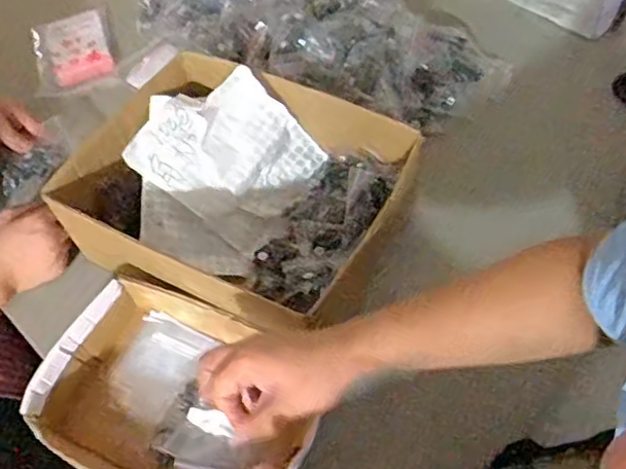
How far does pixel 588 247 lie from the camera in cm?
46.4

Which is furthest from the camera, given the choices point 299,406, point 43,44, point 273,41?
point 43,44

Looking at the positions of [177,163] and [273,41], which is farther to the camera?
[273,41]

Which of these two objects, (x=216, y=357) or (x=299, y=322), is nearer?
(x=216, y=357)

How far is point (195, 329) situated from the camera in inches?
26.39

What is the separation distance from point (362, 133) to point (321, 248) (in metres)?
0.143

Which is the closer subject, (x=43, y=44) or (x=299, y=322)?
(x=299, y=322)

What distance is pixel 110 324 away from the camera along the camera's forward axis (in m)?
0.674

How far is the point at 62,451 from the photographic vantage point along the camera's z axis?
1.855 ft

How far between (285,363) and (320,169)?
34.9 centimetres

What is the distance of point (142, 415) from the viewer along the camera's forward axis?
2.040 ft

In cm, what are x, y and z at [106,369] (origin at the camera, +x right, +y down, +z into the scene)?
(-21.2, 13.9, 64.7)

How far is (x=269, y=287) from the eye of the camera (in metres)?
0.674

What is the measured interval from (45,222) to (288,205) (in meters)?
0.274

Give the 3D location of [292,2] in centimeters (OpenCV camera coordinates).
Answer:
(-3.0, -34.5, 93.6)

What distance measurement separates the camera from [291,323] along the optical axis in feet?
1.848

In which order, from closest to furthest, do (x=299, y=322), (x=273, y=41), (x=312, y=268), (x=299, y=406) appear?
(x=299, y=406)
(x=299, y=322)
(x=312, y=268)
(x=273, y=41)

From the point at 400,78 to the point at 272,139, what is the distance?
19.2 cm

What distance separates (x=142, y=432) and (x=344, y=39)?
52.4 cm

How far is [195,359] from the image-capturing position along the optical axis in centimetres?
65.5

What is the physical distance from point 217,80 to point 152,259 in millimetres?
258

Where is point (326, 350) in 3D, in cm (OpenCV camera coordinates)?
(1.0, 8.5, 46.5)

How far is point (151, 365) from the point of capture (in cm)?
64.7
